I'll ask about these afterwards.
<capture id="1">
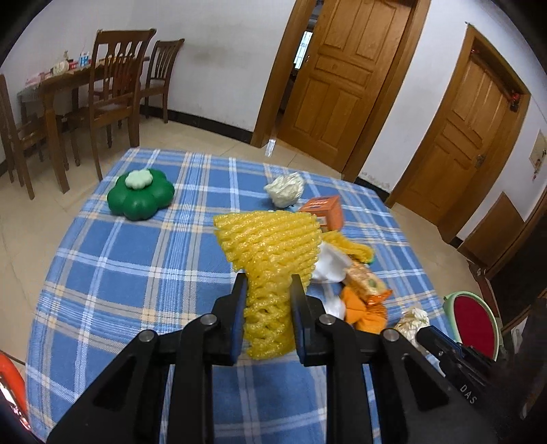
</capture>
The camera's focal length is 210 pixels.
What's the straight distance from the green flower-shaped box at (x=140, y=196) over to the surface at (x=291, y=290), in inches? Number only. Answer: 8.6
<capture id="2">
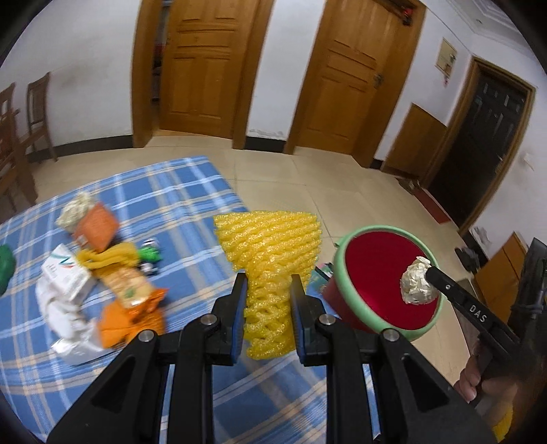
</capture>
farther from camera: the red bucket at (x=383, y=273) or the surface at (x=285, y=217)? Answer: red bucket at (x=383, y=273)
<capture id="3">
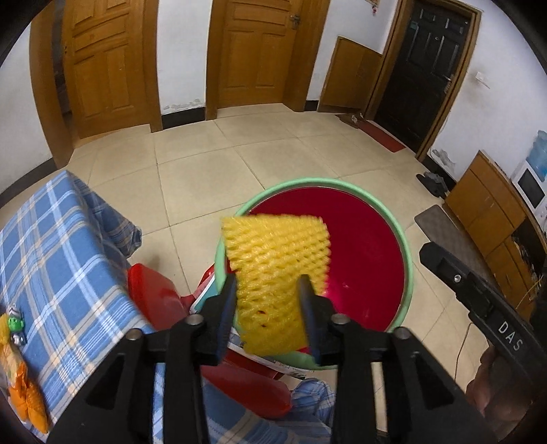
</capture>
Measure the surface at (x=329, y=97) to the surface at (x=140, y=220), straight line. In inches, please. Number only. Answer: 82.4
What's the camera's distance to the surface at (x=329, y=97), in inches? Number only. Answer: 73.7
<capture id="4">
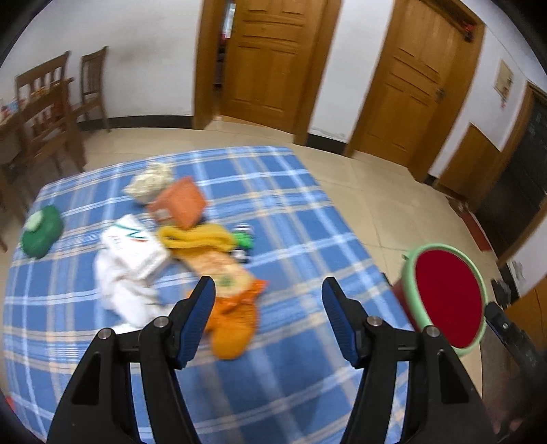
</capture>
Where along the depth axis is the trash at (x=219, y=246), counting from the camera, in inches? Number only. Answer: 7.9
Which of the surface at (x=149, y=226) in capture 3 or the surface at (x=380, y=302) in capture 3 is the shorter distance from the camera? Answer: surface at (x=380, y=302) in capture 3
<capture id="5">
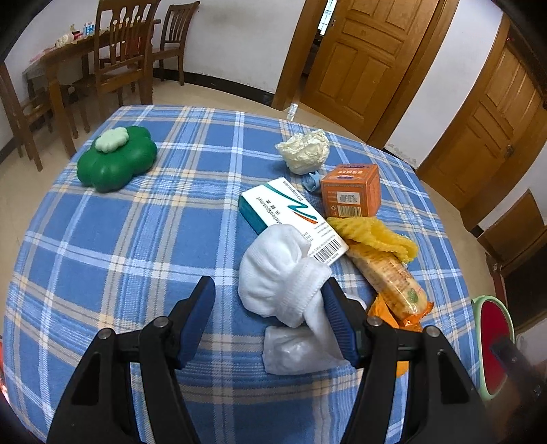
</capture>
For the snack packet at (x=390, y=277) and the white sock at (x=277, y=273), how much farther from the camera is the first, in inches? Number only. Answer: 1.1
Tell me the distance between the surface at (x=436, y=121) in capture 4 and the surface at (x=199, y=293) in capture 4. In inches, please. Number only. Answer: 93.9
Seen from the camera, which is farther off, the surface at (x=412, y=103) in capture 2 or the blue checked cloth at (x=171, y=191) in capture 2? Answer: surface at (x=412, y=103) in capture 2
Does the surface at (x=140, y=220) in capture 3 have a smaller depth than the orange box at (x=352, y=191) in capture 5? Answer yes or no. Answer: No
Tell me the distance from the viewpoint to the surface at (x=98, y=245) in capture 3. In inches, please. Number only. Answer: 7.0
